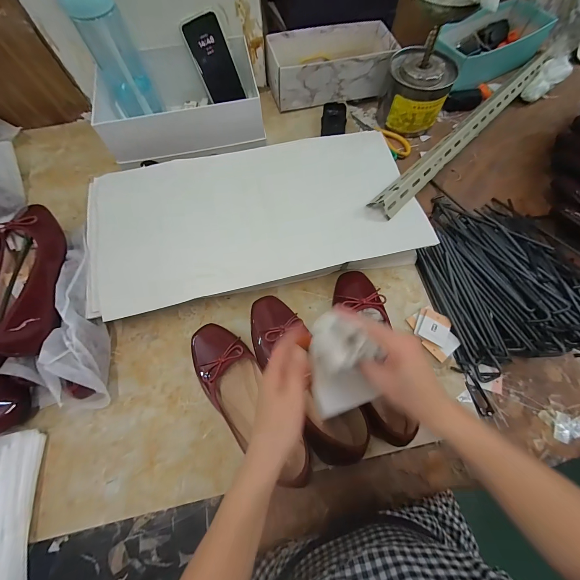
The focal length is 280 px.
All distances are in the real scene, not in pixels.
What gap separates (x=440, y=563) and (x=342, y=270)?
0.367m

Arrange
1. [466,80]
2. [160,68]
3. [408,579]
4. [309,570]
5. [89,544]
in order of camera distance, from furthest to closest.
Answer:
[466,80]
[160,68]
[89,544]
[309,570]
[408,579]

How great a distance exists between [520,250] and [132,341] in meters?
0.678

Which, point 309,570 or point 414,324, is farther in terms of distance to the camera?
point 414,324

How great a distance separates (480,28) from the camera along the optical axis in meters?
0.672

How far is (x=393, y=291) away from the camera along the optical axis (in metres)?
0.481

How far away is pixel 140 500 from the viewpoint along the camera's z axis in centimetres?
37.8

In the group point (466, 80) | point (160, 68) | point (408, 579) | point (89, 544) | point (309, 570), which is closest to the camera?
point (408, 579)

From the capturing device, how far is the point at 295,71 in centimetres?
56.2

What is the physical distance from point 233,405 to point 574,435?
501 millimetres

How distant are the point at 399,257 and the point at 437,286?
0.266ft

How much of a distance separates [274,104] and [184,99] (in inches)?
7.96

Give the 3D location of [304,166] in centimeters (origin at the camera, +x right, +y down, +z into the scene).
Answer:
(2.8, -23.5, 52.5)

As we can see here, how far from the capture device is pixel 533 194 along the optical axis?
23.31 inches

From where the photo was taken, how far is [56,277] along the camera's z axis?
0.416 meters

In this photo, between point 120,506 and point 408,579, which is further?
point 120,506

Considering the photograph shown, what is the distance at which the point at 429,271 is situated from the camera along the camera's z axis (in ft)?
1.593

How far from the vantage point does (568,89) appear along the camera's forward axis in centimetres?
63.8

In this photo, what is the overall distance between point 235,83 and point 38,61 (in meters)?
0.388

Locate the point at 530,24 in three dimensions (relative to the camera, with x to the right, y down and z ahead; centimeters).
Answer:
(58.7, -64.7, 67.0)

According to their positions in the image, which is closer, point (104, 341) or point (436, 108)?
point (104, 341)

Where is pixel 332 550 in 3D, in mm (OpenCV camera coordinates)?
(51, 311, 328)

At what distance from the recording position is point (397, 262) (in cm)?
49.9
